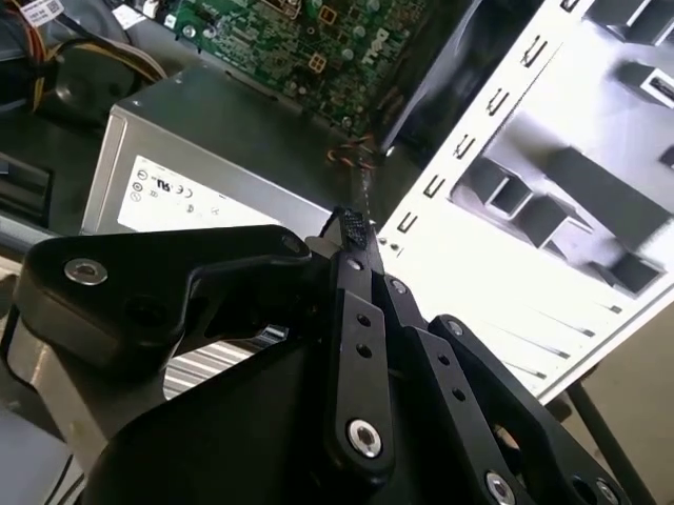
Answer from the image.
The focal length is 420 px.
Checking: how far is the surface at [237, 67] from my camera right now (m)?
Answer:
Roughly 0.315 m
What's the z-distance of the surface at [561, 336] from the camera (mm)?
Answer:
Roughly 481 mm
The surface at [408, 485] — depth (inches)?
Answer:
Roughly 2.6 in
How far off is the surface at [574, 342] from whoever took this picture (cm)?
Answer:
Roughly 48.7 cm
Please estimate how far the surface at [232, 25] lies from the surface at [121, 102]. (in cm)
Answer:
Roughly 14.2 cm
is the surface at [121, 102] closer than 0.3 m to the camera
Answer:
Yes
